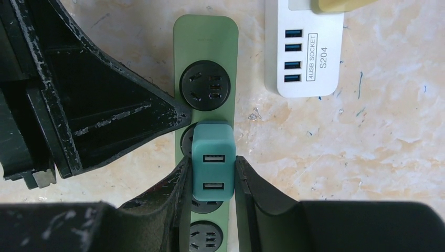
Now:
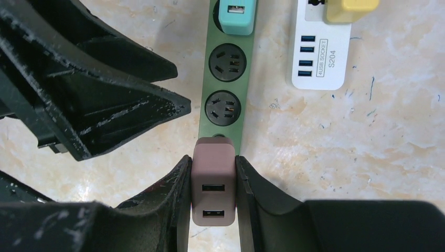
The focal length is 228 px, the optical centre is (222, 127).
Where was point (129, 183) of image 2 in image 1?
hidden
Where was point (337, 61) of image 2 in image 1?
[330, 60]
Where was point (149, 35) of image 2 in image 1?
hidden
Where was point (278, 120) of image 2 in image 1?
[260, 133]
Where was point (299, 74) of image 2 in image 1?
[286, 79]
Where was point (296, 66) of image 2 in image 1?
[281, 70]
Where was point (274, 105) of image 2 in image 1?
[254, 115]
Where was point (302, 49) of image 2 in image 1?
[287, 48]
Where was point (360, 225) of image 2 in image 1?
on the gripper
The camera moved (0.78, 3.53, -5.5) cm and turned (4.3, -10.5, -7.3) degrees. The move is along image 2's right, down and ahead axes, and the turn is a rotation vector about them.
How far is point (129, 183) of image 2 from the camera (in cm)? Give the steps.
Match in image 1: hidden, so can't triangulate
Depth by eye: about 29.6 cm
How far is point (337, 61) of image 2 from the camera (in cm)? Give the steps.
Match in image 1: (330, 60)
Lens distortion: small
Without the rotation = (330, 60) rotated by (-4.3, 10.5, 7.3) degrees = (392, 90)
Parallax in x = 392 - 337 = 55 px
Pixels from centre = 392 - 222 = 170 px
Depth = (focal length * move right - pixels from centre * move ahead) / parallax = (228 * 0.78 - 170 * (-5.5)) / 55 = (177.84 - (-935)) / 55 = 1112.84 / 55 = 20.2 cm
